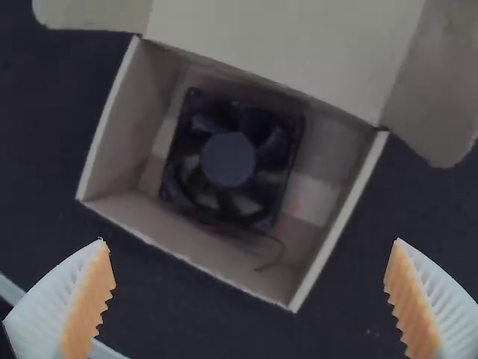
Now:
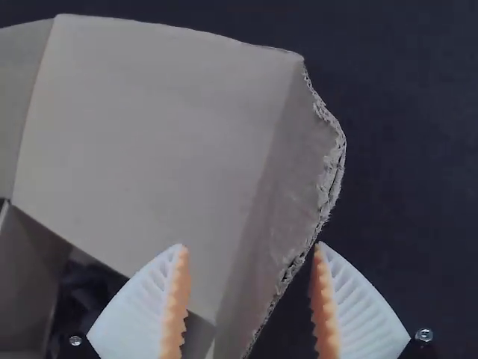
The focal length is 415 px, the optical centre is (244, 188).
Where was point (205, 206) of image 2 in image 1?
[370, 32]
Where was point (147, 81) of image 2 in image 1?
out of view
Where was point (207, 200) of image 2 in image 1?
[372, 28]
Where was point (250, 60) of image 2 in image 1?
out of view
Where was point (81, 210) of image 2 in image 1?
[241, 33]
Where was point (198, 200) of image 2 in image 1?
[364, 27]
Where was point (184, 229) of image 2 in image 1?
[352, 48]
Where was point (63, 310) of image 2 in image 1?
[180, 137]
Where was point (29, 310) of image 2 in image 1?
[135, 146]
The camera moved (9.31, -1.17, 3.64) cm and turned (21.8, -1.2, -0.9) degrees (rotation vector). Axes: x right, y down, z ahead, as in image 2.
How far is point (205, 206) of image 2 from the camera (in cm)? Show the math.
In image 1: (370, 32)
Lens distortion: too large to triangulate
Depth ≈ 18.5 cm
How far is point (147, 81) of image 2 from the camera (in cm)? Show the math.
In image 1: out of view, so can't triangulate
Depth ≈ 19.3 cm
